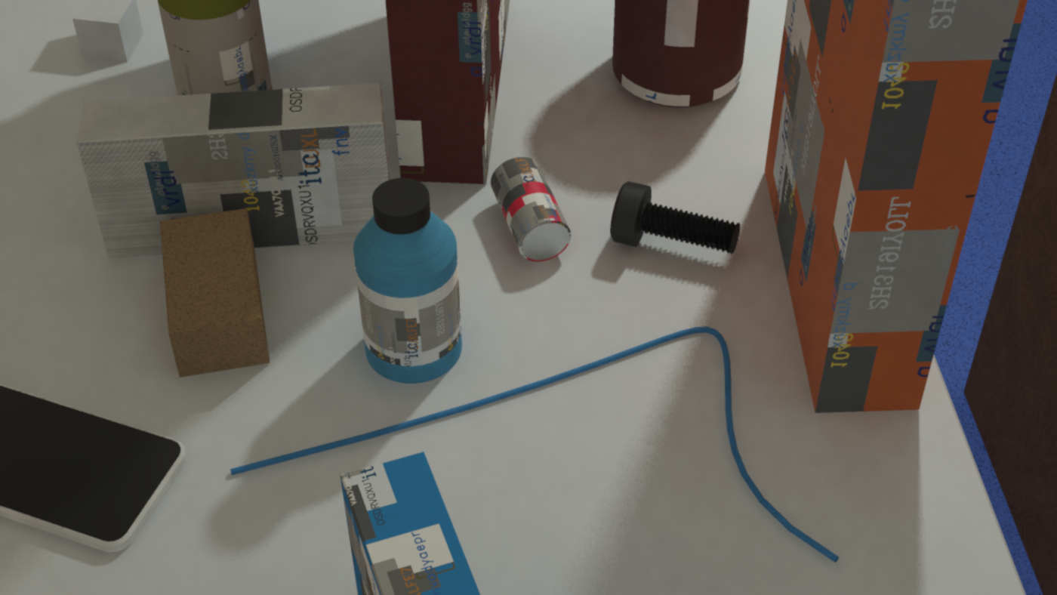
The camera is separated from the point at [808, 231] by 34.8 inches.
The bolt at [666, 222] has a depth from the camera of 37.6 inches.
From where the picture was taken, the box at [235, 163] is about 36.5 inches away.
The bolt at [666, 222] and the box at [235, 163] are 10.1 inches apart.
